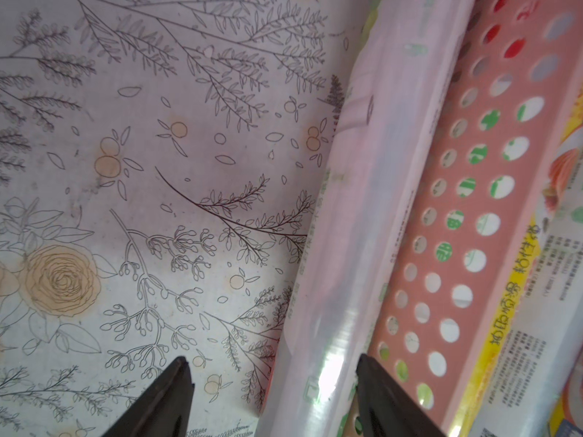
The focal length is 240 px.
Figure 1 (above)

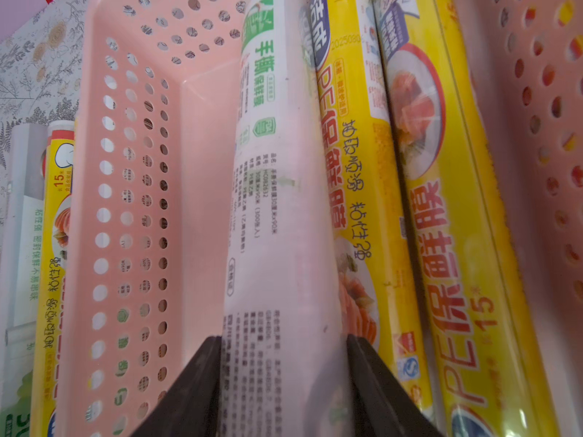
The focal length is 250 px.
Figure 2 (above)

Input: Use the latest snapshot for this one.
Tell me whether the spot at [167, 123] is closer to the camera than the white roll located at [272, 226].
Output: No.
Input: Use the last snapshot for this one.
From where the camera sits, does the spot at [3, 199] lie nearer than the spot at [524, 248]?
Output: No.
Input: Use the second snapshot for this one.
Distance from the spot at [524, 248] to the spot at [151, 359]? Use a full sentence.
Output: In the real scene, the spot at [151, 359] and the spot at [524, 248] are separated by 0.239 m, point to point.
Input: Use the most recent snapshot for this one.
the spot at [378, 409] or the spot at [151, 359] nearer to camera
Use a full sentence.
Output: Of the spot at [378, 409] and the spot at [151, 359], the shallower in depth is the spot at [378, 409].
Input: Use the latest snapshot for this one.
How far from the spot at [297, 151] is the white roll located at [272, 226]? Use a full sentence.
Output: The straight-line distance between the white roll located at [272, 226] and the spot at [297, 151] is 0.039 m.
